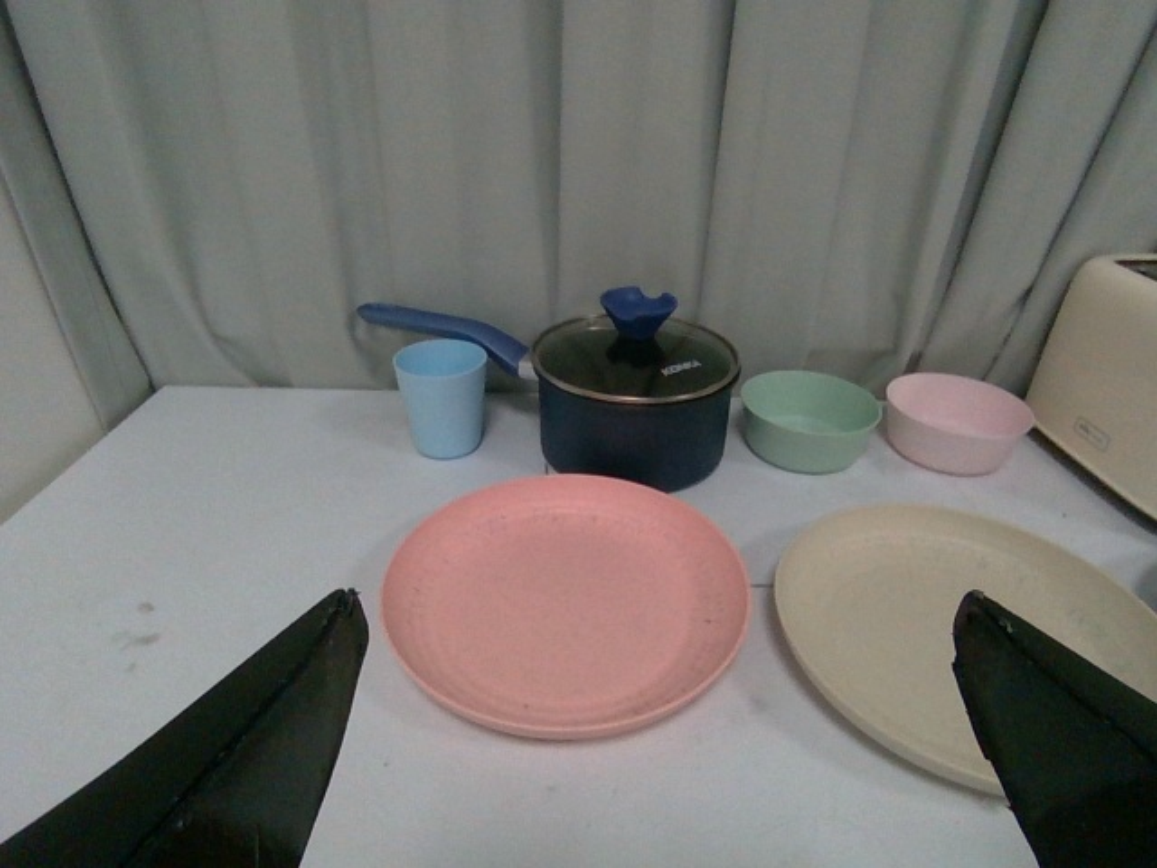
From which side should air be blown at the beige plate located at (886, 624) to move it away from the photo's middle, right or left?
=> left
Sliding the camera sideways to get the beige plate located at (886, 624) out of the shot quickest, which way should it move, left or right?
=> left
